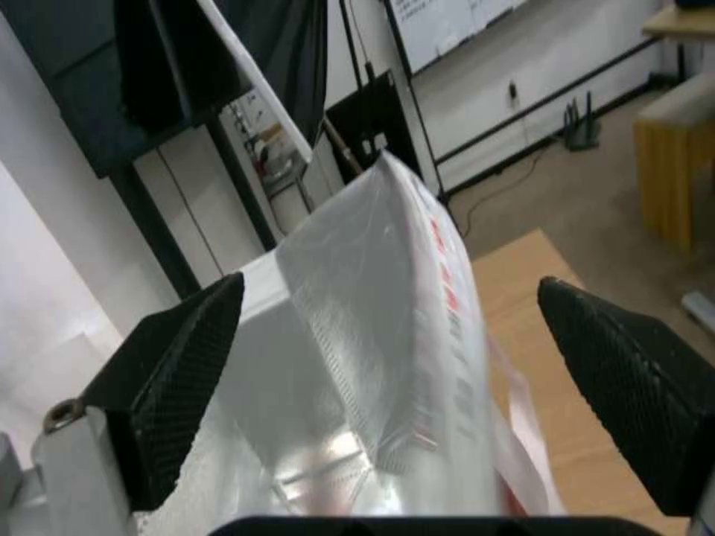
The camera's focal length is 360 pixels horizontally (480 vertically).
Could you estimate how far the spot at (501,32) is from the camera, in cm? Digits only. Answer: 234.9
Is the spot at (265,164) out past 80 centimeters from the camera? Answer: yes
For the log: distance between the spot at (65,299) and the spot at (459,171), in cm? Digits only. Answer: 248.1
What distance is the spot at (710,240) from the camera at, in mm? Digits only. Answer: 1389
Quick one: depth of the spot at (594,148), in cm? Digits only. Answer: 227.1
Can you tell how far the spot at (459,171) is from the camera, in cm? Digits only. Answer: 270.7
